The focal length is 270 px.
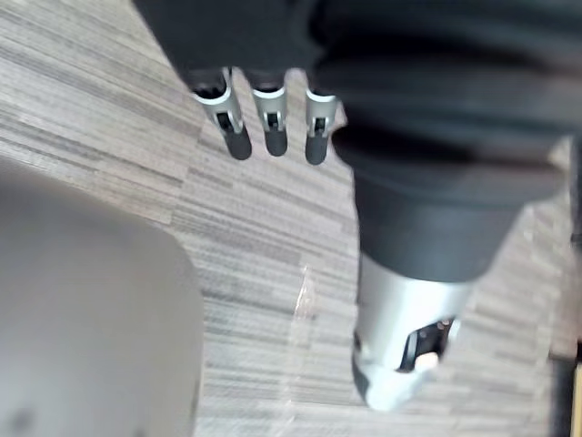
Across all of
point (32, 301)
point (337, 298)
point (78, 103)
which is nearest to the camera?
point (32, 301)

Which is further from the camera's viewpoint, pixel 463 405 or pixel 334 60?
pixel 463 405

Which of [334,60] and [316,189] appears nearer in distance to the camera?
[334,60]

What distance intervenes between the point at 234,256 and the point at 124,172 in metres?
0.24

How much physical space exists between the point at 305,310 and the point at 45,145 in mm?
547

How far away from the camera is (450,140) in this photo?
0.206ft

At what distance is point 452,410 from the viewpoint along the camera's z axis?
29.64 inches

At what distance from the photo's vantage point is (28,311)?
0.10 m

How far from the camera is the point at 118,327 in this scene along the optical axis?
0.12 meters

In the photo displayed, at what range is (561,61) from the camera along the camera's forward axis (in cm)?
6.5

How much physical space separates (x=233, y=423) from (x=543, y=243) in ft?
4.16

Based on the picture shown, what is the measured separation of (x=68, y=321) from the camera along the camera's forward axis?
106 mm

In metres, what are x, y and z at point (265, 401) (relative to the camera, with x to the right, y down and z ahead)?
(-0.066, 0.335, 0.534)

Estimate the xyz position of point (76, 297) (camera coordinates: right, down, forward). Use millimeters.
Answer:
(-89, 28, 111)

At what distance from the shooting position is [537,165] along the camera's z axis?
3.03 inches

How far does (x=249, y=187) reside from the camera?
586mm

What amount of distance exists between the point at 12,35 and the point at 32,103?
0.12m

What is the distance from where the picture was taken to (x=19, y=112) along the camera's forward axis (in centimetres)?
42.8

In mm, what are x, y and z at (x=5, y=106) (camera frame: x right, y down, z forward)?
(-456, -190, 421)

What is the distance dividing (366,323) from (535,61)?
9.7 cm

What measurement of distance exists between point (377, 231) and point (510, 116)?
38 millimetres

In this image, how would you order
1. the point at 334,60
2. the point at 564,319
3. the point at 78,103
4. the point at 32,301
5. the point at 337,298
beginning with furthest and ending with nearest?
the point at 564,319, the point at 337,298, the point at 78,103, the point at 32,301, the point at 334,60

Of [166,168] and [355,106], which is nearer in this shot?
[355,106]
